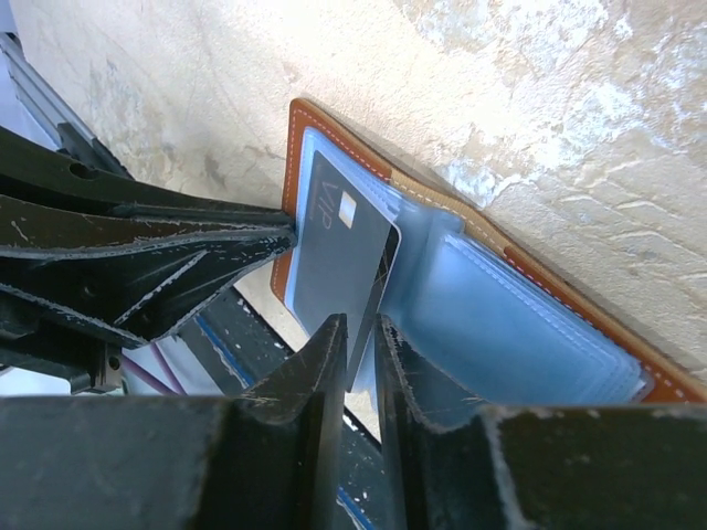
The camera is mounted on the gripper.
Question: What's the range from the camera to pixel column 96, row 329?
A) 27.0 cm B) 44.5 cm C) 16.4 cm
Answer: C

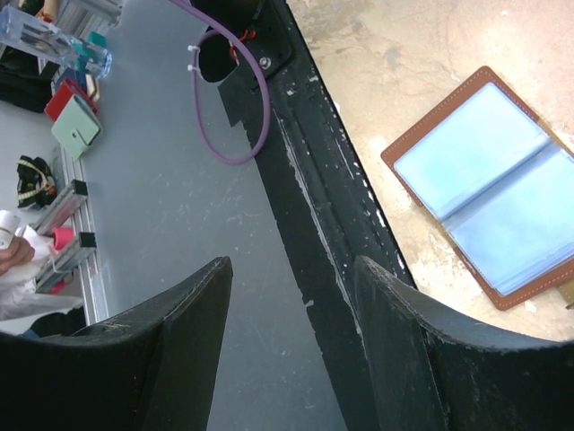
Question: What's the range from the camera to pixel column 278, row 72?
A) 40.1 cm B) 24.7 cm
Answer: A

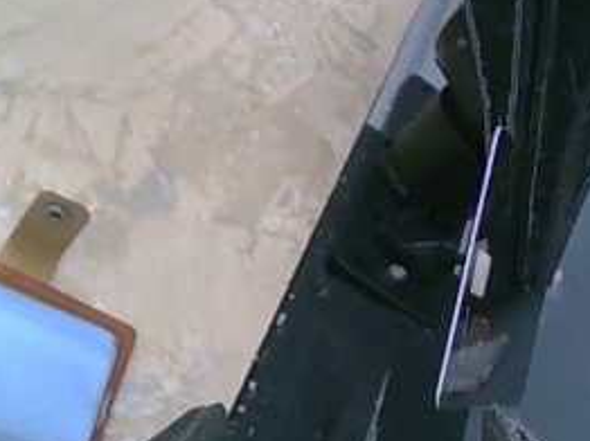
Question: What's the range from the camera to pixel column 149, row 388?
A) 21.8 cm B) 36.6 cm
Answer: B

